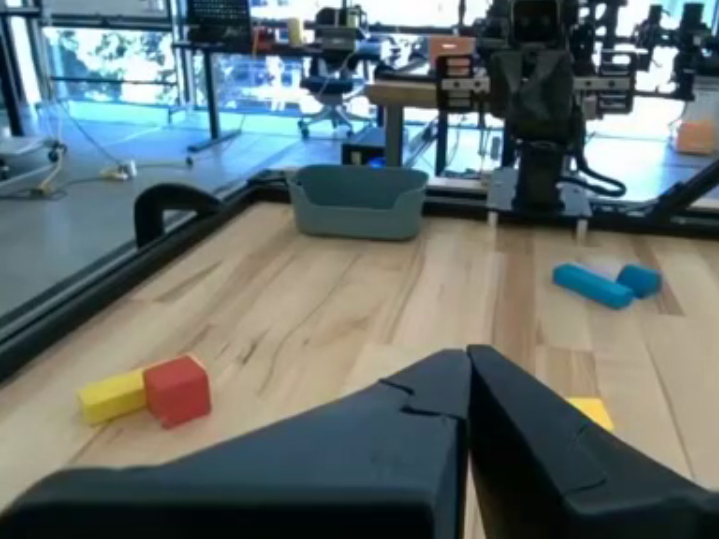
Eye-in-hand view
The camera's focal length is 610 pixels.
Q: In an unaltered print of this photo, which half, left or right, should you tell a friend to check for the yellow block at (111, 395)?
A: left
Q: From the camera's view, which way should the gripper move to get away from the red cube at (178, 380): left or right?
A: right
